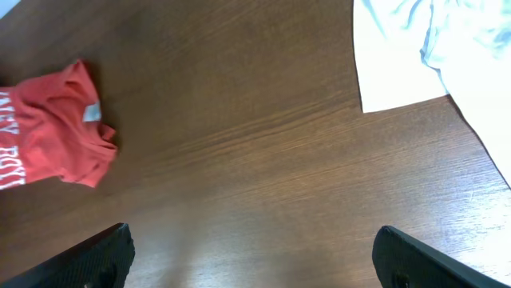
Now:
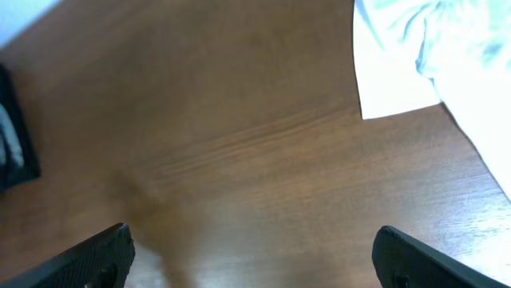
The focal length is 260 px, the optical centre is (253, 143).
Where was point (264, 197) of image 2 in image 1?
[261, 194]
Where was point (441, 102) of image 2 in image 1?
[447, 94]
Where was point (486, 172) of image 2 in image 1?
[493, 168]
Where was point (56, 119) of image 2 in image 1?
hidden
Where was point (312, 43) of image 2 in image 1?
[309, 31]
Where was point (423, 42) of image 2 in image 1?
[429, 29]
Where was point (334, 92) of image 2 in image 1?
[332, 84]
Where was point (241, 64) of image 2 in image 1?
[234, 55]
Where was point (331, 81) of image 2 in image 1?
[330, 72]
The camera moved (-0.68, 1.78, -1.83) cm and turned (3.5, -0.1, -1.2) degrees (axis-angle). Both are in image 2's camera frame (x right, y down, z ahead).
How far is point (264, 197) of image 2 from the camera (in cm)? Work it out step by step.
In image 1: (261, 194)
Lens distortion: small
Without the rotation = (261, 194) rotated by (-3.5, 0.1, 1.2) degrees = (260, 211)
Parallax in y = 211 - 197 = 14 px
Pixels from centre = 211 - 143 = 68 px
Depth = (focal length · move down - pixels from centre · move ahead) / parallax = (260 · 1.78 - 68 · (-1.83)) / 14 = (462.8 - (-124.44)) / 14 = 587.24 / 14 = 41.9 cm
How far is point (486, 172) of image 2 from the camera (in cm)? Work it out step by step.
In image 1: (493, 168)
Lens distortion: small
Without the rotation = (493, 168) rotated by (-3.5, 0.1, 1.2) degrees = (495, 189)
Parallax in y = 189 - 172 = 17 px
Pixels from centre = 189 - 143 = 46 px
Depth = (focal length · move down - pixels from centre · move ahead) / parallax = (260 · 1.78 - 46 · (-1.83)) / 17 = (462.8 - (-84.18)) / 17 = 546.98 / 17 = 32.2 cm
